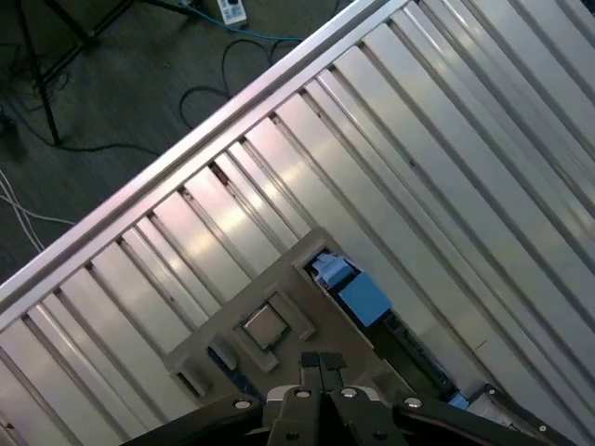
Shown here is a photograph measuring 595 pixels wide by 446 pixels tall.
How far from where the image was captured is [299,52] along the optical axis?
1.252 feet

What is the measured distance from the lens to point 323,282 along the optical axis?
226mm

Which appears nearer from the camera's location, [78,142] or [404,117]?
[404,117]

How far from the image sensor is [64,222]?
1.191m

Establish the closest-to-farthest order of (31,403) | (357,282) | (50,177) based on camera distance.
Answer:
(357,282) < (31,403) < (50,177)

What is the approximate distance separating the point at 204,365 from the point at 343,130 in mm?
275

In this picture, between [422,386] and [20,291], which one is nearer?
[422,386]

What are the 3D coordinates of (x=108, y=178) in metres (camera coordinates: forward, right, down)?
(1.201, -0.613, -0.159)

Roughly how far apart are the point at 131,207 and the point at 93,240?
5.0 centimetres

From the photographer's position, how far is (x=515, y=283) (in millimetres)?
382

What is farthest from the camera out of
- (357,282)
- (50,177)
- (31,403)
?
(50,177)

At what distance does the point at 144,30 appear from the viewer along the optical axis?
4.003 feet

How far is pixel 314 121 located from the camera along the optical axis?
15.01 inches

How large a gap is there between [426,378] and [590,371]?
286 mm

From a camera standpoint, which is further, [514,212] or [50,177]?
[50,177]

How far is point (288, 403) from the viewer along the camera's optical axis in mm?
108

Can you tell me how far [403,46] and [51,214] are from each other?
122.6cm

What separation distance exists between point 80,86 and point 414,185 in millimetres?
1247

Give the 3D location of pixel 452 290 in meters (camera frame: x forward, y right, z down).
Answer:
(0.379, 0.162, 0.065)

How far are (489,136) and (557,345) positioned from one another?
231 mm

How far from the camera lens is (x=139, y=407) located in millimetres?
364

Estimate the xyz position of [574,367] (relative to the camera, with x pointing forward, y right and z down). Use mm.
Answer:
(381, 291, 146)

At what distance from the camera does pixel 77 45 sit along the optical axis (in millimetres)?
1182
